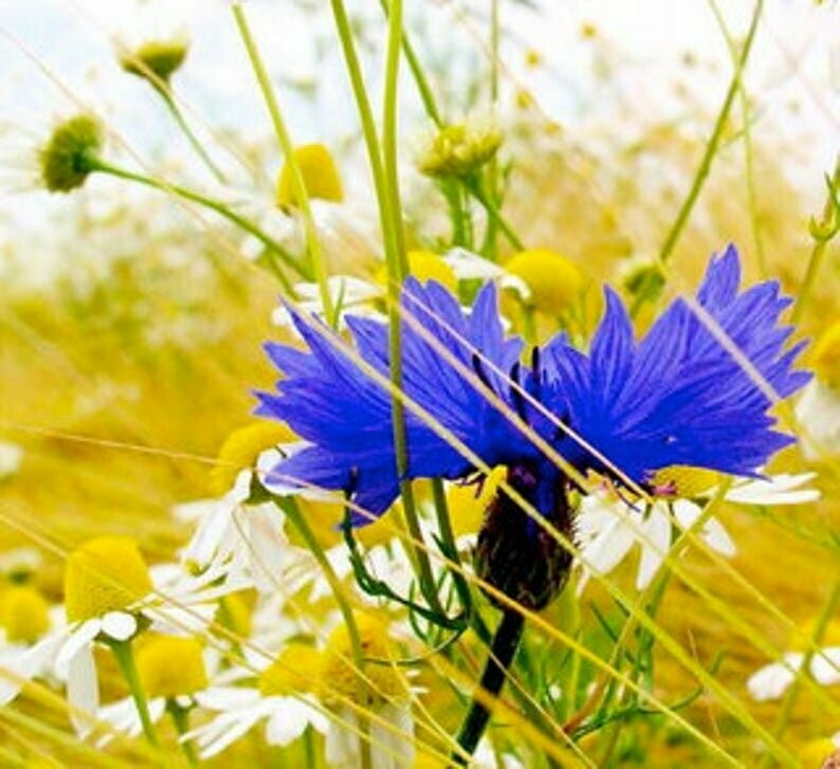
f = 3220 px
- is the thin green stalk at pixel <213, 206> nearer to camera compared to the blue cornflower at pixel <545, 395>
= no
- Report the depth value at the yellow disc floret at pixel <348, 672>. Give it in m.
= 0.301
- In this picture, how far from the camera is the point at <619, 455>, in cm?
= 24.8
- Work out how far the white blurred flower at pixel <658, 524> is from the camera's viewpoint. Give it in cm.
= 30.7
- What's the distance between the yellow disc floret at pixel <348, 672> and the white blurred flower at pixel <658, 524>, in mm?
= 33
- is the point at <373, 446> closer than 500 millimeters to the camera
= yes
